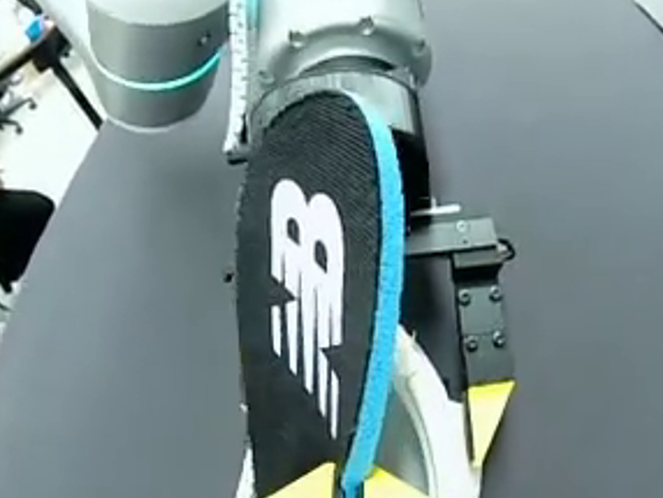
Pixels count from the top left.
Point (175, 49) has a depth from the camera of 27.8 cm.
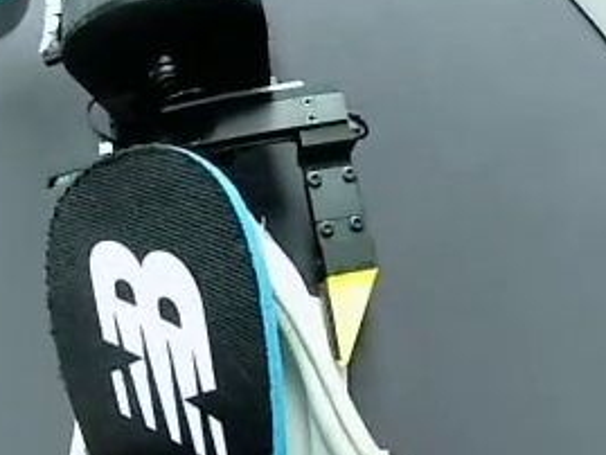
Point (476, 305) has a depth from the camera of 21.3 cm.
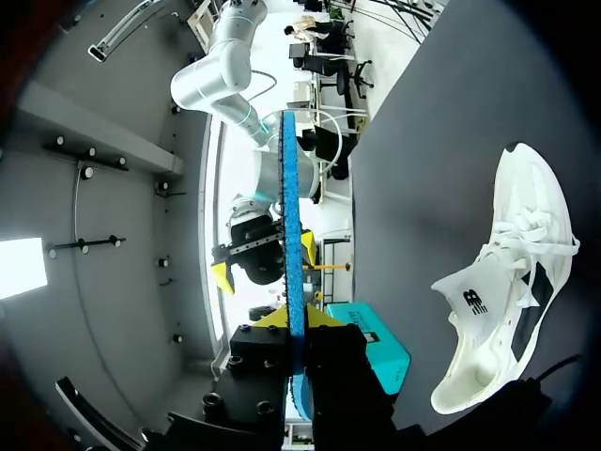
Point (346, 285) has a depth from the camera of 320.6 cm.
